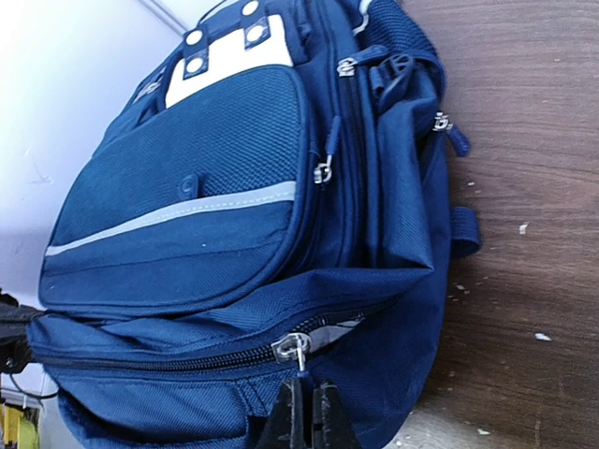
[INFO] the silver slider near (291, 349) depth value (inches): 4
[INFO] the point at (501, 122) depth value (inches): 8
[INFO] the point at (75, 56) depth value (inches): 21
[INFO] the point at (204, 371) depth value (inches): 4
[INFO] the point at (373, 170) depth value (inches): 6
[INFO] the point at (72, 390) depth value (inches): 5
